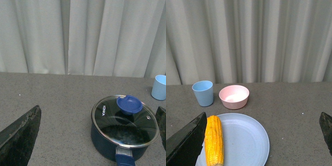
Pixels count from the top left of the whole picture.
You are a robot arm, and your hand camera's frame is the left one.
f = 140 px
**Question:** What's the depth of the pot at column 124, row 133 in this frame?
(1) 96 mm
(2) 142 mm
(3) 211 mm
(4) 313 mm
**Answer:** 4

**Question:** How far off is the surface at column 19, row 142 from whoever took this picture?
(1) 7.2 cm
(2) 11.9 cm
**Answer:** 1

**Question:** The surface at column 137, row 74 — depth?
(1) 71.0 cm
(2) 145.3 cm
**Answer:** 1

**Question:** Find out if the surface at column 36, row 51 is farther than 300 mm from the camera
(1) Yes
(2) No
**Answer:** 1

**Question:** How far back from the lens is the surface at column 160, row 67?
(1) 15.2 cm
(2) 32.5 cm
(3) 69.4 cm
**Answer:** 3

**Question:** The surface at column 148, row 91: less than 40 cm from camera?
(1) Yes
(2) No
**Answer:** 2

